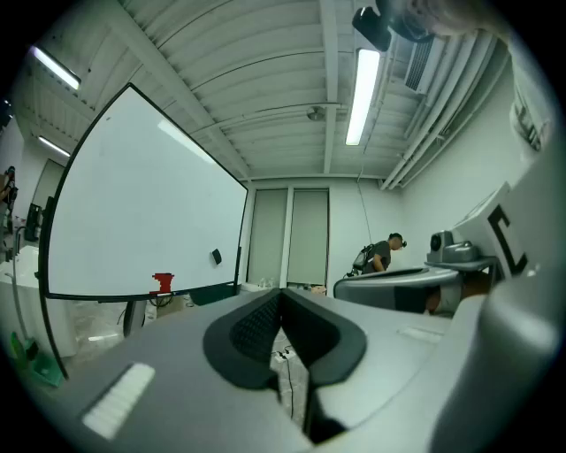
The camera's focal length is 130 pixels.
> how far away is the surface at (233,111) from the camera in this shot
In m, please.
1.32 metres
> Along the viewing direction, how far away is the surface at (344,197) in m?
2.16 metres
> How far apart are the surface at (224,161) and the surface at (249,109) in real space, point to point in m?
1.21 metres
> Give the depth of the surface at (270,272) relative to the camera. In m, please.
2.27 metres
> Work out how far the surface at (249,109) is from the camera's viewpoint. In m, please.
1.29 metres
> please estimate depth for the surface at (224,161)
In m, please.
2.25 metres
